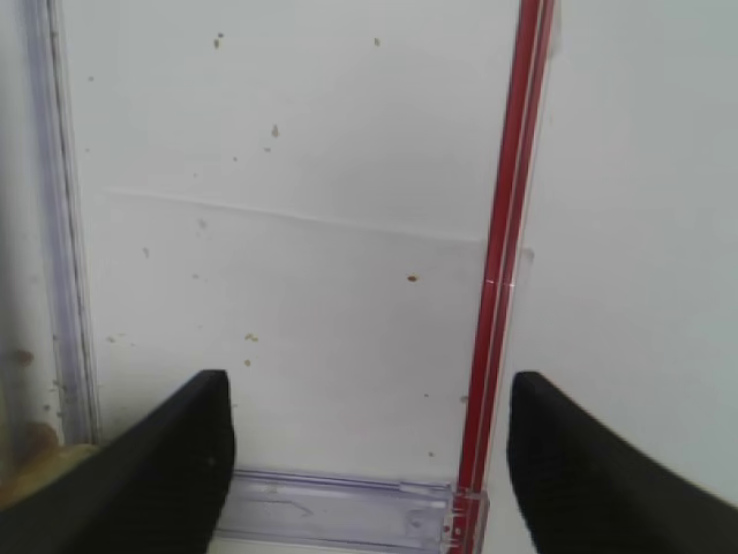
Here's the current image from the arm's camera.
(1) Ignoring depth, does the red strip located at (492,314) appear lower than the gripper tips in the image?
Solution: no
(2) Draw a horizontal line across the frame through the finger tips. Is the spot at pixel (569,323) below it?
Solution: no
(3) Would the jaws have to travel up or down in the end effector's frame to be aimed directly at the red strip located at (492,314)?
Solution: down
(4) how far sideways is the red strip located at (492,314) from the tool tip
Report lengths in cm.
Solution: right 4.6cm
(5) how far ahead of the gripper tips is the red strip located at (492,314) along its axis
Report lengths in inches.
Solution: 3.6in
